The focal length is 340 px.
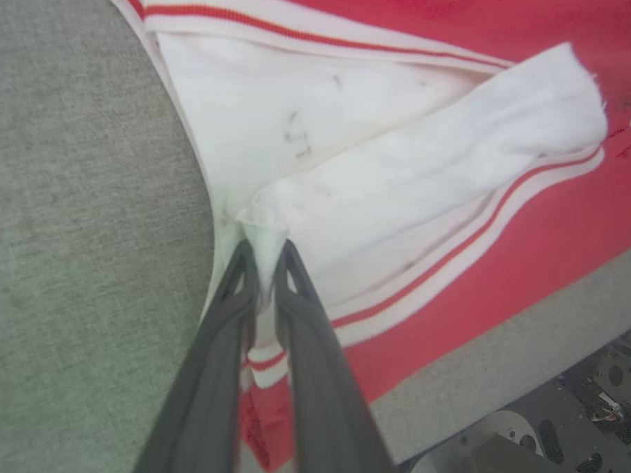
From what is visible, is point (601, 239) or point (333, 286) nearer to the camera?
point (333, 286)

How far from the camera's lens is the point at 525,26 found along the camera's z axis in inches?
6.01

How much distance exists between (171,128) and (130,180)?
2.3 cm

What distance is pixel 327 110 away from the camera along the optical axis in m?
0.121

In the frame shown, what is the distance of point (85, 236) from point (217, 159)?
0.164 ft

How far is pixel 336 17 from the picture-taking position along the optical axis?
0.413 feet

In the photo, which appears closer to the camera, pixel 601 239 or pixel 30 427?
pixel 30 427

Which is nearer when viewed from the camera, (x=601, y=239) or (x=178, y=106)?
(x=178, y=106)

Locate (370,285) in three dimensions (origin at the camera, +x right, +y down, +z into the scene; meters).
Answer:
(0.020, 0.018, 0.128)

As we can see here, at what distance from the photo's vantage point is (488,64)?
0.144m

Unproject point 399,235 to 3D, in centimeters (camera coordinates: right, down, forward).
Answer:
(3.1, 0.0, 12.8)

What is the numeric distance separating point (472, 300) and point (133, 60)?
159 mm

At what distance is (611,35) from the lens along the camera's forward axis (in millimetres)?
166

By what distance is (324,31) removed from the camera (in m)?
0.124

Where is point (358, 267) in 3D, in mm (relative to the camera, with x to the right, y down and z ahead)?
(15, 11, 123)

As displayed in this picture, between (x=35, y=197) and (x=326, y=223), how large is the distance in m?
0.094

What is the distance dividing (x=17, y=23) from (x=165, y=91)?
0.054 meters

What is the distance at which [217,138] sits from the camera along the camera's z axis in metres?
0.112

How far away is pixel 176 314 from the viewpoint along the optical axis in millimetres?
113

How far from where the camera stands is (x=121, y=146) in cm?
10.6

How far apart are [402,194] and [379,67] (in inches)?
2.01
